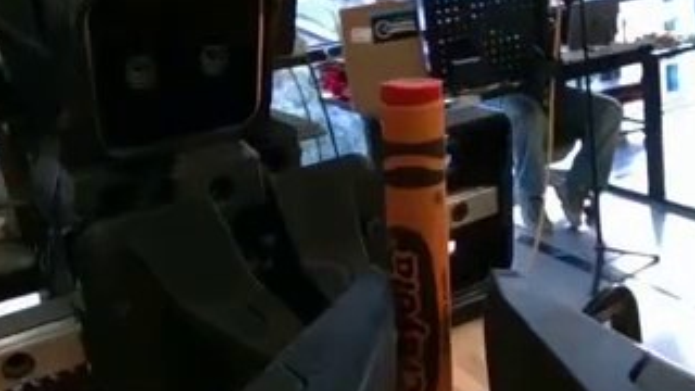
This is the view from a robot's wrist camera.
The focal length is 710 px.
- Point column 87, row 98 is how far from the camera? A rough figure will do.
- 16 centimetres.
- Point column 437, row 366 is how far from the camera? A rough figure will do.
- 10 centimetres.
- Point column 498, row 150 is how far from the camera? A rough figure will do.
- 21 centimetres.
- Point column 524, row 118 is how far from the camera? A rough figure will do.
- 273 centimetres.
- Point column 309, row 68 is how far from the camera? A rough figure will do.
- 286 centimetres.
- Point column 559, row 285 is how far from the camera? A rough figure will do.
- 266 centimetres.
